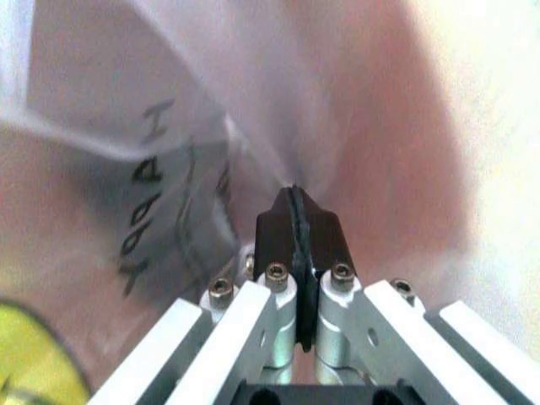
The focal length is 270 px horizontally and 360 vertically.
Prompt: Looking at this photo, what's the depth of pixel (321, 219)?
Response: 0.116 metres

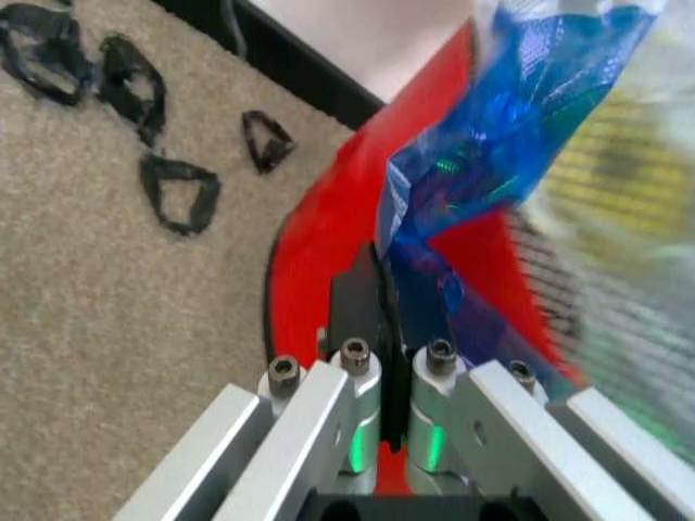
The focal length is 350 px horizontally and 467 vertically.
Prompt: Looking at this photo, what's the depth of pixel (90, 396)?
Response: 0.227 metres

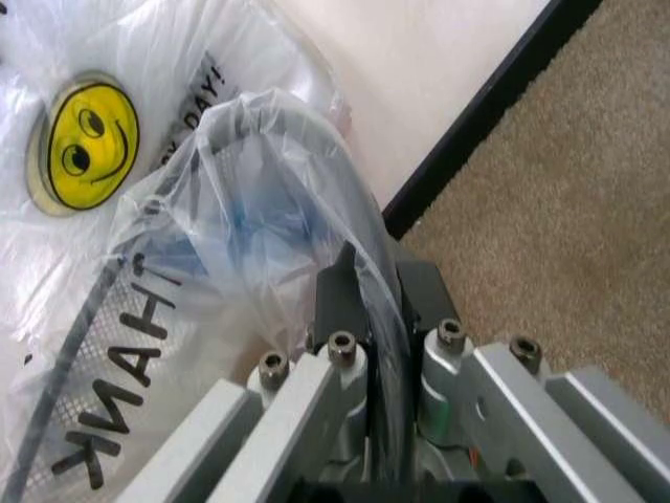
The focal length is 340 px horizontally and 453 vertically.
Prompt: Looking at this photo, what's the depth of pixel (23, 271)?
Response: 0.313 metres

